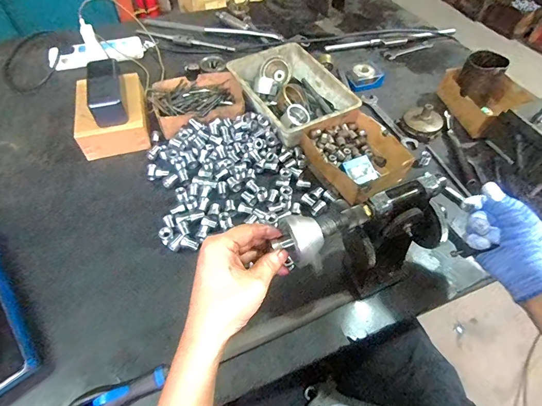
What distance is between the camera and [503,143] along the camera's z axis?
613 mm

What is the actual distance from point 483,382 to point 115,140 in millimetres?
1143

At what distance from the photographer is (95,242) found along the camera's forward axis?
0.531 metres

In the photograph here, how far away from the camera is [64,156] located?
657 millimetres

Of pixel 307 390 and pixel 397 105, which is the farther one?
pixel 397 105

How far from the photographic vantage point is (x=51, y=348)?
1.403 feet

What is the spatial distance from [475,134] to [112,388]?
2.438 feet

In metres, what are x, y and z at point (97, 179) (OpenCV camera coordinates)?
(-0.314, -0.042, 0.613)

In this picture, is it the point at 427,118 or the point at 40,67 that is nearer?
the point at 427,118

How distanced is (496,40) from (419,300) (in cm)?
246.3

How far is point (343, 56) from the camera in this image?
864 mm

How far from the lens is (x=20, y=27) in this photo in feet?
5.950

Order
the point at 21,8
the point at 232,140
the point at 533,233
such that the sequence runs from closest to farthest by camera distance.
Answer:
the point at 533,233 → the point at 232,140 → the point at 21,8

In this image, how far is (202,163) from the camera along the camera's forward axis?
61.3 centimetres

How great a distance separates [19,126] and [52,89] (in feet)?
0.410

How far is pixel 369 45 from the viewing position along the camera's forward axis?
0.879m

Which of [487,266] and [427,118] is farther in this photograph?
[427,118]

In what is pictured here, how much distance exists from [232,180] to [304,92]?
0.885ft

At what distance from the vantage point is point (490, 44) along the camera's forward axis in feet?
7.336

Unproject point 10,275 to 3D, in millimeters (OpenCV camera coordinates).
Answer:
(-364, 102, 472)

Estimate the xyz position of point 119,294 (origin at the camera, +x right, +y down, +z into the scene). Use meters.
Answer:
(-0.214, 0.129, 0.478)

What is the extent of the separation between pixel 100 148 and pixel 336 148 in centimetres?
43.2

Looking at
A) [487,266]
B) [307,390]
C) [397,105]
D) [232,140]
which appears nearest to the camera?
[487,266]
